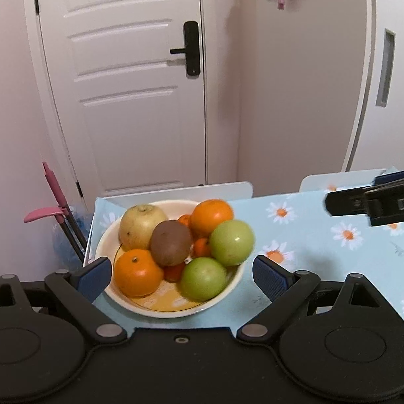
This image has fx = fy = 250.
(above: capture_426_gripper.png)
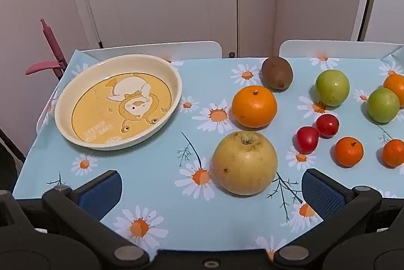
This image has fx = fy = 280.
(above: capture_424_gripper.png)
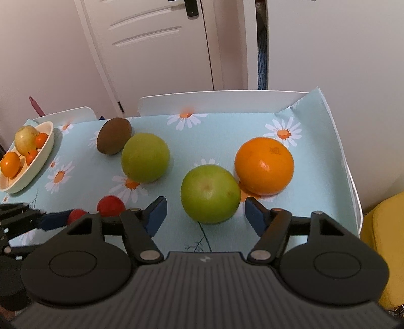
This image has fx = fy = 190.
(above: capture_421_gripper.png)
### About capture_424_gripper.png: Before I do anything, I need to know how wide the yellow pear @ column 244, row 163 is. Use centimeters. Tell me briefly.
roughly 7.3 cm

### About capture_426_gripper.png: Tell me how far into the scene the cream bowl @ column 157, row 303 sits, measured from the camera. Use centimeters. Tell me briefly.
About 28.7 cm.

